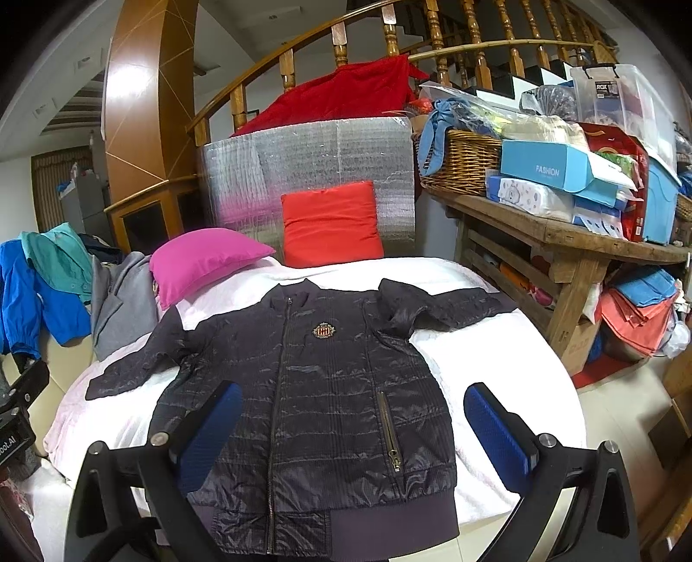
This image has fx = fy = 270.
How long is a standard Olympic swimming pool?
50 metres
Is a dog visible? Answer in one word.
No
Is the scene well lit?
Yes, the scene is brightly lit enough to see the objects clearly.
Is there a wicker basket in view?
Yes, a wicker basket sits on the wooden table on the right.
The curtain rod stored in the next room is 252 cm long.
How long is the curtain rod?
The curtain rod is 252 cm long.
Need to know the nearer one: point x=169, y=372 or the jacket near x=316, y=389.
jacket near x=316, y=389
